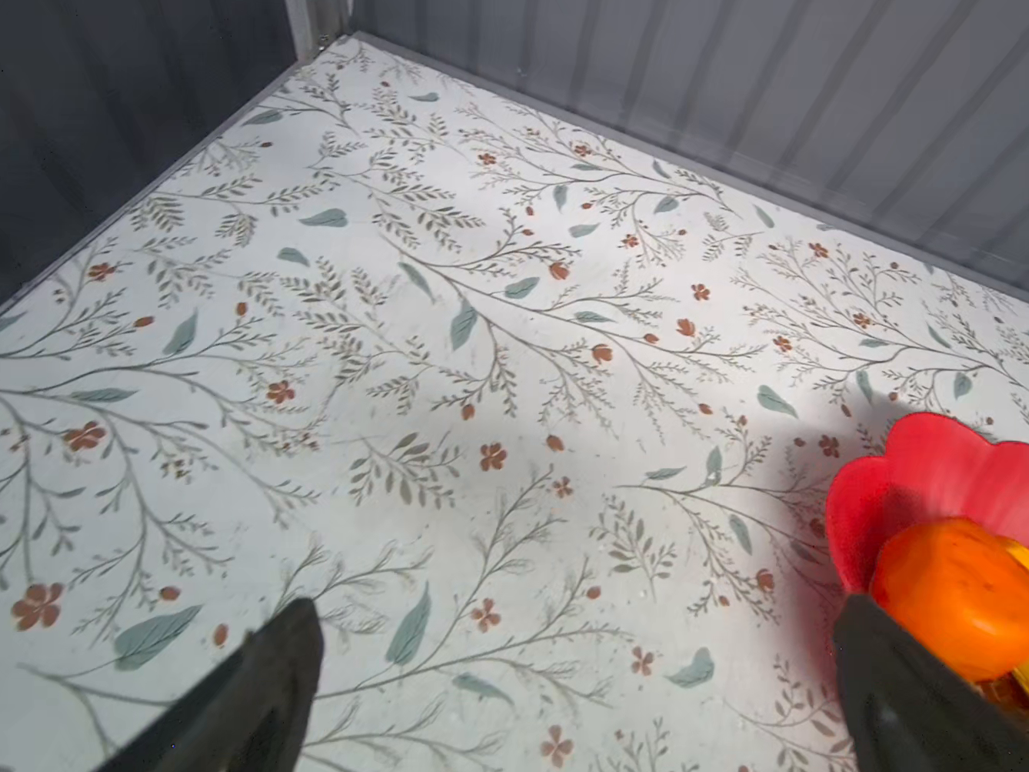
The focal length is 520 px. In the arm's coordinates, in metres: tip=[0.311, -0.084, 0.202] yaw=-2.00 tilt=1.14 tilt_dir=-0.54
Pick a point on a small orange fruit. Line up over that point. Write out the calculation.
Small orange fruit: at (953, 587)
Spot straight below the gripper: (483, 709)
Error right in the image ≈ 0.220 m
Error up in the image ≈ 0.043 m
Image right, in the arm's axes = (cos(yaw), sin(yaw)) = (cos(-2.00), sin(-2.00)) = (-0.416, -0.909)
Image up, in the arm's axes = (-sin(yaw), cos(yaw)) = (0.909, -0.416)
Move = error right × image right + error up × image up = 0.220 × (-0.416, -0.909) + 0.043 × (0.909, -0.416) = (-0.052, -0.218) m
New position = tip + move = (0.311, -0.084) + (-0.052, -0.218) = (0.259, -0.302) m
Distance to move = √((-0.052)² + (-0.218)²) = 0.224 m
Lined up to begin with (within 0.02 m)? 0.224 ≥ 0.02, so no
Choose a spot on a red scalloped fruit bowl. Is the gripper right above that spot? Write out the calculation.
Red scalloped fruit bowl: at (942, 472)
Spot straight below the gripper: (483, 709)
Error right in the image ≈ 0.279 m
Error up in the image ≈ 0.116 m
Image right, in the arm's axes = (cos(yaw), sin(yaw)) = (cos(-2.00), sin(-2.00)) = (-0.416, -0.909)
Image up, in the arm's axes = (-sin(yaw), cos(yaw)) = (0.909, -0.416)
Move = error right × image right + error up × image up = 0.279 × (-0.416, -0.909) + 0.116 × (0.909, -0.416) = (-0.011, -0.302) m
New position = tip + move = (0.311, -0.084) + (-0.011, -0.302) = (0.300, -0.386) m
Distance to move = √((-0.011)² + (-0.302)²) = 0.302 m
Lined up (within 0.02 m)? 0.302 ≥ 0.02, so no
